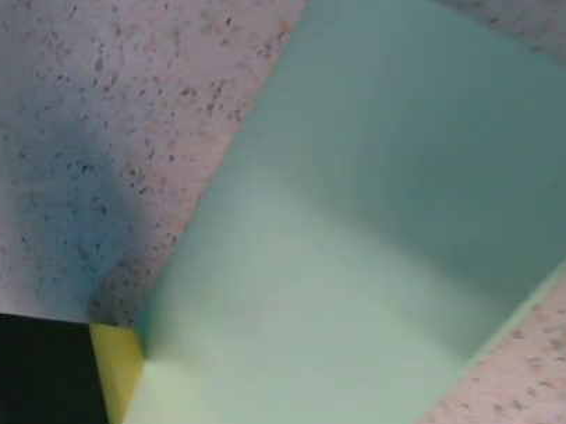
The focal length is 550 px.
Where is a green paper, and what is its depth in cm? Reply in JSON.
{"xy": [418, 170], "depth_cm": 14.4}
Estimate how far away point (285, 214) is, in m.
0.168
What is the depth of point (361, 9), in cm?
14.7
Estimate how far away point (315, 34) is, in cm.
15.5
